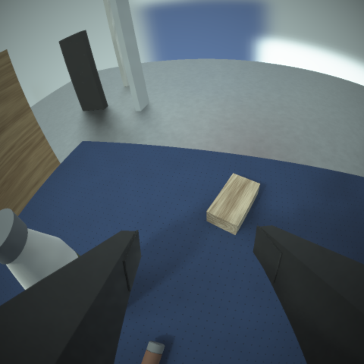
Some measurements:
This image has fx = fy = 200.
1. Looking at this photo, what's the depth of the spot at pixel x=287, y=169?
The depth is 284 mm.
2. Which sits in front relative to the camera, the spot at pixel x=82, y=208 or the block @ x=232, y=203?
That's the block @ x=232, y=203.
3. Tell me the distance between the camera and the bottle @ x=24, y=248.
Roughly 78 mm from the viewpoint.
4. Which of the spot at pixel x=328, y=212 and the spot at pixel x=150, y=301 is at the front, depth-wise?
That would be the spot at pixel x=150, y=301.
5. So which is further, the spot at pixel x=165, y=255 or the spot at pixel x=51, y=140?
I think the spot at pixel x=51, y=140.
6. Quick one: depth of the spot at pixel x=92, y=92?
I'd say 2016 mm.
